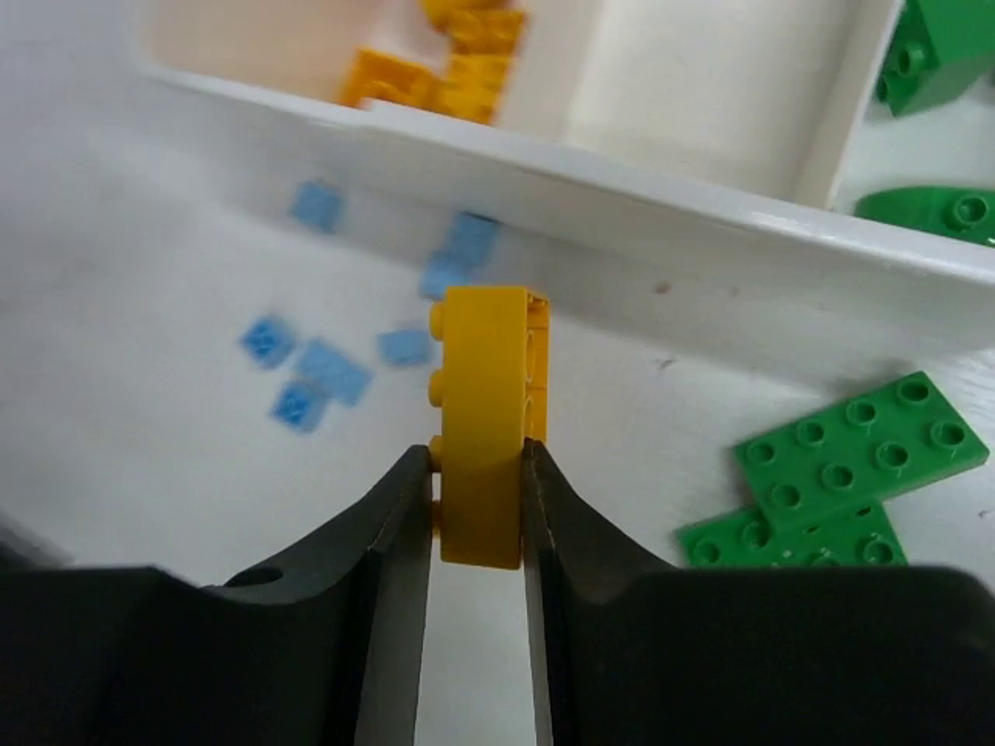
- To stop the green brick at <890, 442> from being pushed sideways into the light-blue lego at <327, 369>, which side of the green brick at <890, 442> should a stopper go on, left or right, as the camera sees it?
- Left
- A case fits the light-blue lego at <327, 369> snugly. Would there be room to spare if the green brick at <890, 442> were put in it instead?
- No
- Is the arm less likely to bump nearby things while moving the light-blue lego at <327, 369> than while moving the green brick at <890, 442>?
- Yes
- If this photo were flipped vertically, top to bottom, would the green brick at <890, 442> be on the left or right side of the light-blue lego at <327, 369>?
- Right
